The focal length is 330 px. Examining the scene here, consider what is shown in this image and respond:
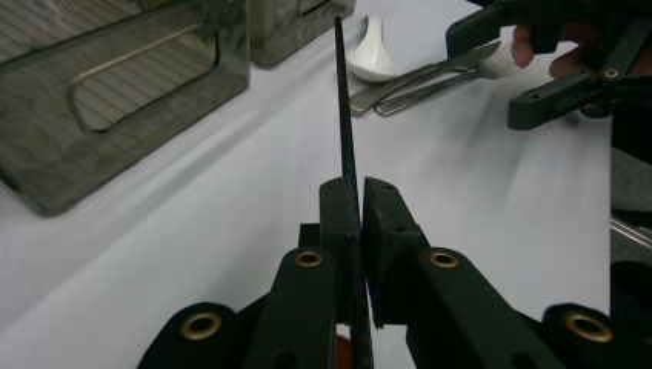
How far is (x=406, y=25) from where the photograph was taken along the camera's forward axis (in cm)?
34.1

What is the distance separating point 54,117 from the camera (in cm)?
13.4

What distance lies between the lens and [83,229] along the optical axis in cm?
16.0

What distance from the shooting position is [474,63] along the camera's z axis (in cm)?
30.6

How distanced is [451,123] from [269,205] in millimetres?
158

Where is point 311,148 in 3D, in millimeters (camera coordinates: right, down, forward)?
(-10, -24, 218)

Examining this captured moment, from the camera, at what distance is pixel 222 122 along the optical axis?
0.218 meters

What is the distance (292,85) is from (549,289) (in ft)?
0.697

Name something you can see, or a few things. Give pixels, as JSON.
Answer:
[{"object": "thin black chopstick", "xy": [343, 99]}]

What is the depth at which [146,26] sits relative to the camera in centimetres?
14.6

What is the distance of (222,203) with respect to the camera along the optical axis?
182 millimetres

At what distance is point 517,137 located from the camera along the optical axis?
0.261 meters

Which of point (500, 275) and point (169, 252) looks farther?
point (500, 275)

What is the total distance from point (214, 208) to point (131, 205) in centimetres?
4.2

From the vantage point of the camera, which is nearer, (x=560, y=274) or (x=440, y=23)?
(x=560, y=274)

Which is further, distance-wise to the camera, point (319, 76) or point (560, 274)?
point (319, 76)

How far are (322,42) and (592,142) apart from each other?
0.244 meters

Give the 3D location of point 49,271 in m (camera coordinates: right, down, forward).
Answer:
(-0.122, 0.038, 0.147)
